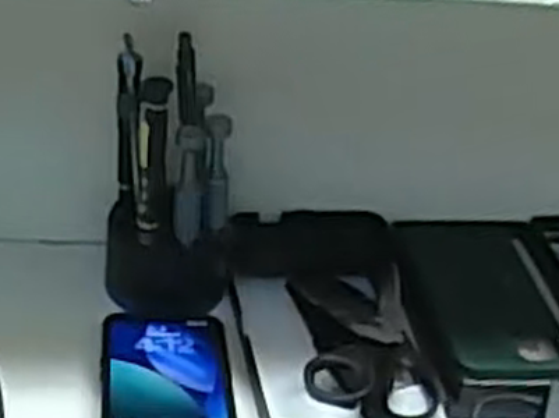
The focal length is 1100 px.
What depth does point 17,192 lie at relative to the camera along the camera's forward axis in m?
0.774

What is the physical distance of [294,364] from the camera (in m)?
0.661

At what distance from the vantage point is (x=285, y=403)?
2.077ft

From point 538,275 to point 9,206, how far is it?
368mm

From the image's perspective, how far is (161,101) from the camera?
0.659 meters

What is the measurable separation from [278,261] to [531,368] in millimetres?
184

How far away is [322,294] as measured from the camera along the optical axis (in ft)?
2.421

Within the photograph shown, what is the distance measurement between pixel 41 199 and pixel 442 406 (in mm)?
323

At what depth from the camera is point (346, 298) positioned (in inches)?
28.70

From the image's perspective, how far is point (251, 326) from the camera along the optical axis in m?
0.692

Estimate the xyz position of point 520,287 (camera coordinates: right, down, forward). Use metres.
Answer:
(0.158, 0.052, 0.743)

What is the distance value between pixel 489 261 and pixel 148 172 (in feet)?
0.829

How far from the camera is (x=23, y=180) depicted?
775mm

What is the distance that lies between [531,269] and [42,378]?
340mm

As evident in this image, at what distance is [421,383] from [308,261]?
14.1 centimetres

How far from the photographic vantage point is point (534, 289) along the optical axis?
741 millimetres

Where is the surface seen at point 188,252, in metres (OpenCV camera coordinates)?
(-0.057, 0.027, 0.687)

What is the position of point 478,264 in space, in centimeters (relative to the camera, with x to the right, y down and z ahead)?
(13.4, 3.8, 76.1)
